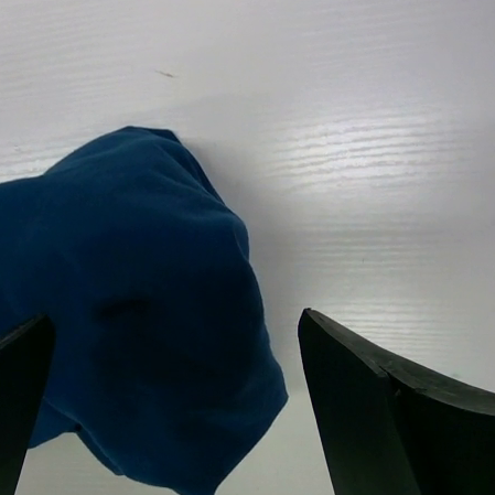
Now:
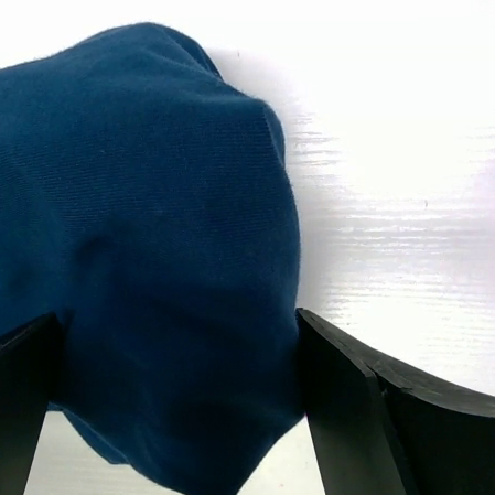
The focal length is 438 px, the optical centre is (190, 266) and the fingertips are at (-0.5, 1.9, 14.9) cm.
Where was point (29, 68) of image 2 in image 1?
[66, 179]
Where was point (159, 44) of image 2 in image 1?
[160, 163]
